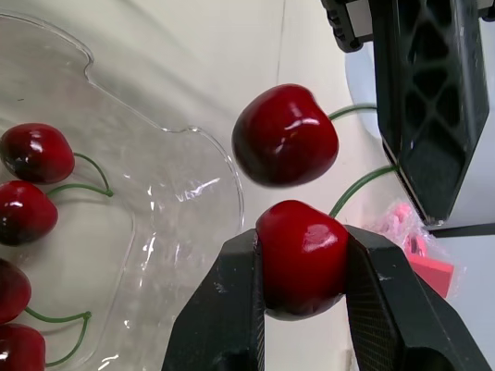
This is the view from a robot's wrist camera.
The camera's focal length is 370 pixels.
Across, is the paired cherry at (283, 137) bigger than 5 centimetres?
A. Yes
B. No
=> B
Give me the range from the camera to the dark red cherry at (34, 151).
A. 35.8 centimetres
B. 17.0 centimetres
=> B
Quick check: how far is the dark red cherry at (34, 151) from the paired cherry at (283, 137)?
A. 22.6 centimetres
B. 13.6 centimetres
=> B
